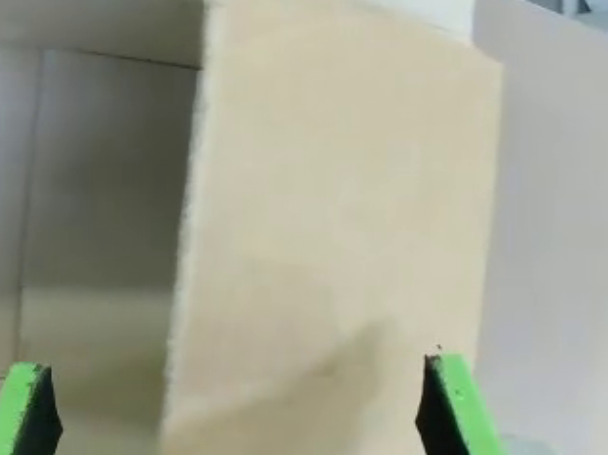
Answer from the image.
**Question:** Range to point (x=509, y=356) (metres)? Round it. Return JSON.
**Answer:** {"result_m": 0.39}

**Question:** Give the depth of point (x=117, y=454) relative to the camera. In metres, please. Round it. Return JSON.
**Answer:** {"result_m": 0.26}

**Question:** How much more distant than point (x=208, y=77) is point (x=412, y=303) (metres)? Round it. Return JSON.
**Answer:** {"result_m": 0.06}

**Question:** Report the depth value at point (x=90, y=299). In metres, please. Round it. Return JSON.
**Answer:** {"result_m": 0.25}

